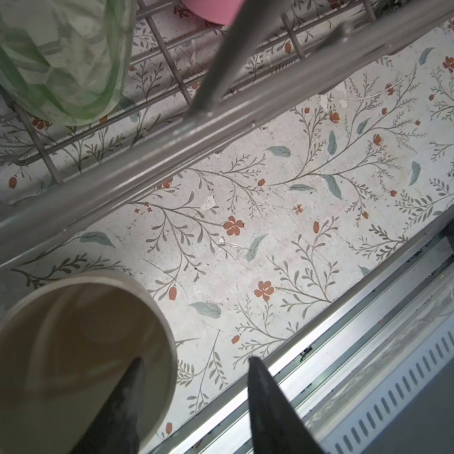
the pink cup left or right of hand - right
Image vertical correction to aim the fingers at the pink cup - up
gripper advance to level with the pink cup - 15.8 centimeters
